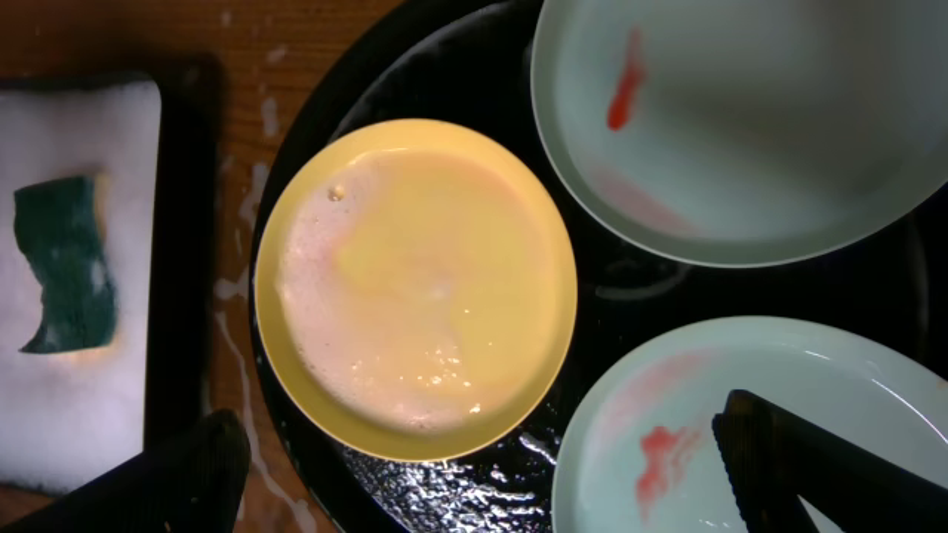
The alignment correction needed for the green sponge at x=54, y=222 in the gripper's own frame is 27.4 cm left and 3.3 cm down.
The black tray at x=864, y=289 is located 21.9 cm from the end effector's fingertips.
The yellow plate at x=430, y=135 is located 19.9 cm from the end effector's fingertips.
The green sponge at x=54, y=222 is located 35.3 cm from the end effector's fingertips.
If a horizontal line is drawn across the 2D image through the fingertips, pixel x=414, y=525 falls below it.
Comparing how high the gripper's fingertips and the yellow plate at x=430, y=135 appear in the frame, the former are lower.
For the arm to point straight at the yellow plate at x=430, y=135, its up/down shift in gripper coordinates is 2.6 cm up.
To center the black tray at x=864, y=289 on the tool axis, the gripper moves 17.9 cm right and 2.9 cm down.
